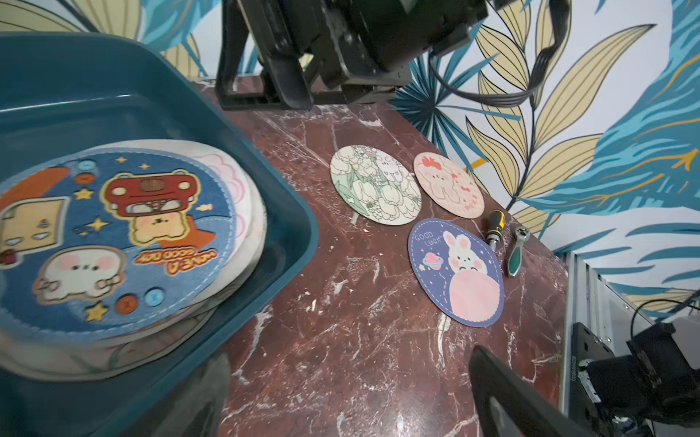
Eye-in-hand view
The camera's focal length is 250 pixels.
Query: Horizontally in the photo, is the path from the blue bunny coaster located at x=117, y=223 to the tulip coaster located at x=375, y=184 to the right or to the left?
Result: Right
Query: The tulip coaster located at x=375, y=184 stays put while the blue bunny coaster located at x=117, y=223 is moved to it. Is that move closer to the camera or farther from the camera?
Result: Farther
